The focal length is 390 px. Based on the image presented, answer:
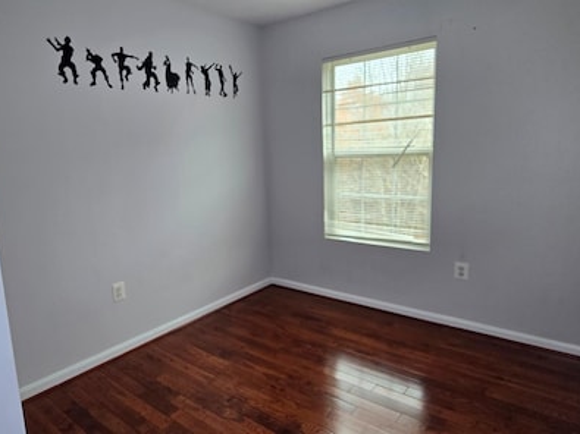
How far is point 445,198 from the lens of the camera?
2.75 meters

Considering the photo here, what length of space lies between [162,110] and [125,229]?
824mm

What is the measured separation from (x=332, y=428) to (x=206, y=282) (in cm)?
155

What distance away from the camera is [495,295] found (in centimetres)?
269

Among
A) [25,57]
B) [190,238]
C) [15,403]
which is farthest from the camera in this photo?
[190,238]

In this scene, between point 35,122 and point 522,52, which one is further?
point 522,52

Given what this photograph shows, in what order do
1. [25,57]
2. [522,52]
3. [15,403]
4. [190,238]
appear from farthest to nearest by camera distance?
1. [190,238]
2. [522,52]
3. [25,57]
4. [15,403]

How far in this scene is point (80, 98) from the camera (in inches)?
80.8

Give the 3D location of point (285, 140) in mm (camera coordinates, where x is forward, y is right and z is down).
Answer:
(3310, -55, -646)

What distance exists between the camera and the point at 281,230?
3533 millimetres

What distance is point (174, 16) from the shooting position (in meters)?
2.52

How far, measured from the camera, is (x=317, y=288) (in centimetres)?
341

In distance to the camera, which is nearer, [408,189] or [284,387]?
[284,387]

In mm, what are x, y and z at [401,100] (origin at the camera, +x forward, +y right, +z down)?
(2787, 737, -793)

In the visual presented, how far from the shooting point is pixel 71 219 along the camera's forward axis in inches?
81.6

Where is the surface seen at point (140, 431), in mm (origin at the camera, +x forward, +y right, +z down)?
(1726, -691, 986)

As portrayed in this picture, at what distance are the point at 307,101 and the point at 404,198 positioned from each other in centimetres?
105

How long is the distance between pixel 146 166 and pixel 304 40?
1.58 metres

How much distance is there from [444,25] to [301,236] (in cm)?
181

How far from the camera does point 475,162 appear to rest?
2.61 meters

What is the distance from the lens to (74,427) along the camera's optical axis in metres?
1.73

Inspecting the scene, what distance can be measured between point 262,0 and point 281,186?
1.44m

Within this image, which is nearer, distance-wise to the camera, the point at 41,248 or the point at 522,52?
the point at 41,248
